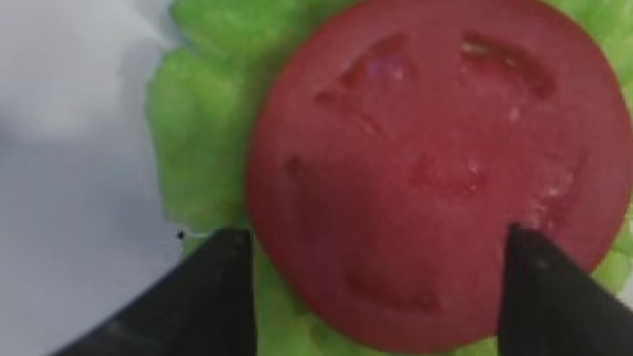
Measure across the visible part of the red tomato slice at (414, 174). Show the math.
Actual size ≈ 8.4 cm
Edge pixels: (276, 266), (599, 52)
Apparent size = √((599 - 276)² + (266 - 52)²) = 387 px
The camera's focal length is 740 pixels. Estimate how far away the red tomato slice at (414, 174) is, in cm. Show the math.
Depth = focal length · actual size / apparent size = 740 · 8.4 / 387 = 16.1 cm
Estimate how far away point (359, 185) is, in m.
0.16
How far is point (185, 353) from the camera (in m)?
0.08
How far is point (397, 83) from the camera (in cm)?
15.5
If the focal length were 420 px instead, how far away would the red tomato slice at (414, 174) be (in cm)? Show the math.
Depth = focal length · actual size / apparent size = 420 · 8.4 / 387 = 9.1 cm
